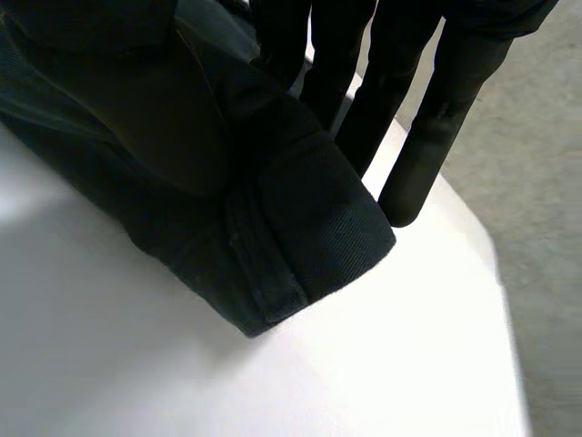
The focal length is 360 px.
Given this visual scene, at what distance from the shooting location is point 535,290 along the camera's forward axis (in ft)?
2.151

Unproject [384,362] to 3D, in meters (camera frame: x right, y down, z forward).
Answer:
(0.061, 0.094, 0.227)

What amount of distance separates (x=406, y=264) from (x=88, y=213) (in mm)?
265

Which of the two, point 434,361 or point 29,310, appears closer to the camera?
point 29,310

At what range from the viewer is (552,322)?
66.5 centimetres

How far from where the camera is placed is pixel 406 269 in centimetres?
32.0

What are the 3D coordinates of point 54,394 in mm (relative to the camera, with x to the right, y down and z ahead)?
(-73, 56, 111)

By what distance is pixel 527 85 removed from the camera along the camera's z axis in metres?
0.542

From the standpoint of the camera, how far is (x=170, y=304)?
0.152 metres

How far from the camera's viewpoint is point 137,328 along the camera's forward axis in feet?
0.453

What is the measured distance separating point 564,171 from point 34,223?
2.272 ft

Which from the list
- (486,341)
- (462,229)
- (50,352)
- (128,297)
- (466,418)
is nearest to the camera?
(50,352)

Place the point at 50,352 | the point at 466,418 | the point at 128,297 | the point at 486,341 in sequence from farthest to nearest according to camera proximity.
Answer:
the point at 486,341, the point at 466,418, the point at 128,297, the point at 50,352

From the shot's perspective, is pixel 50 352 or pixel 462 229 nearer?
pixel 50 352

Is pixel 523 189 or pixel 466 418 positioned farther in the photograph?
pixel 523 189

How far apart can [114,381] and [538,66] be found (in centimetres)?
65.5

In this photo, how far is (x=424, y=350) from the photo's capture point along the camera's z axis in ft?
0.871

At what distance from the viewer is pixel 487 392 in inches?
11.67

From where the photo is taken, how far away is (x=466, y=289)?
39.6cm

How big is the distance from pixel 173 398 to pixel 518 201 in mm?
654

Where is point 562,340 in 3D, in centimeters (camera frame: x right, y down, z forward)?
(51.9, 23.7, 67.1)

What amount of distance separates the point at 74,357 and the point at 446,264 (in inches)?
14.61

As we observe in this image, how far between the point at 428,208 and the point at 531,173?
0.254m
